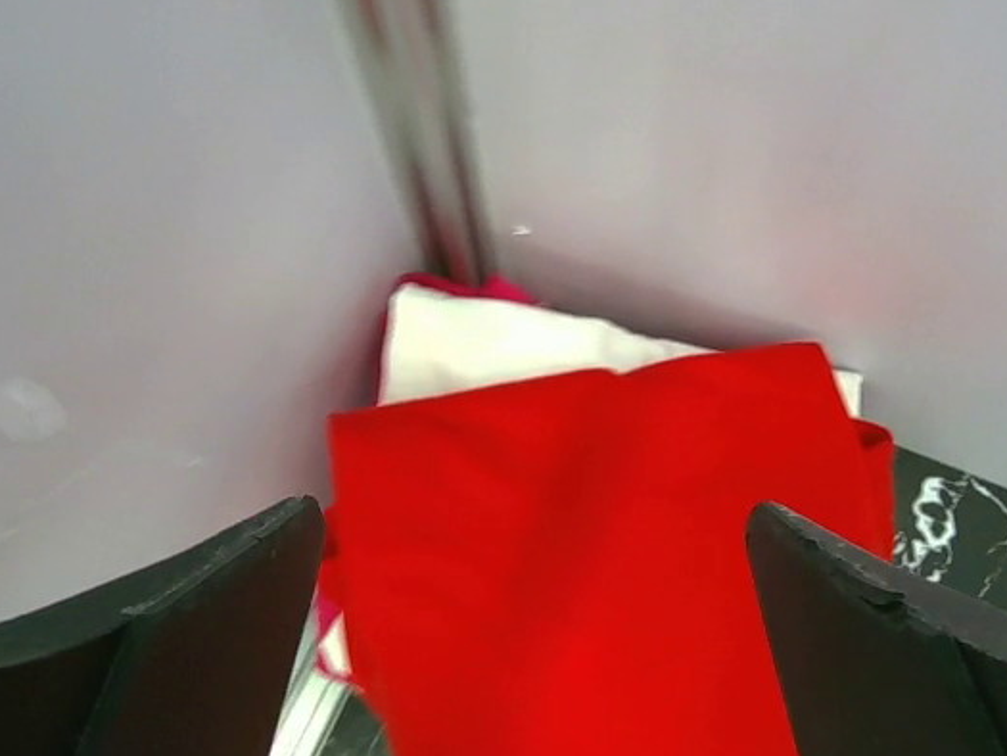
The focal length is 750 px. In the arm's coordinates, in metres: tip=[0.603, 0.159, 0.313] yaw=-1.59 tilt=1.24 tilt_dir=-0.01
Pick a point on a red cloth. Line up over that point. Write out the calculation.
Red cloth: at (543, 584)
Where the gripper would land: (544, 630)
Offset right in the image ≈ 0.000 m
Offset up in the image ≈ 0.018 m
Image right, in the arm's axes = (cos(yaw), sin(yaw)) = (cos(-1.59), sin(-1.59)) = (-0.019, -1.000)
Image up, in the arm's axes = (-sin(yaw), cos(yaw)) = (1.000, -0.019)
Move = offset right · image right + offset up · image up = 0.000 · (-0.019, -1.000) + 0.018 · (1.000, -0.019) = (0.018, 0.000) m
New position = tip + move = (0.603, 0.159) + (0.018, 0.000) = (0.621, 0.159) m
Length of the move = √(0.018² + 0.000²) = 0.018 m
Lined up already (within 0.02 m)? 0.018 < 0.02, so yes
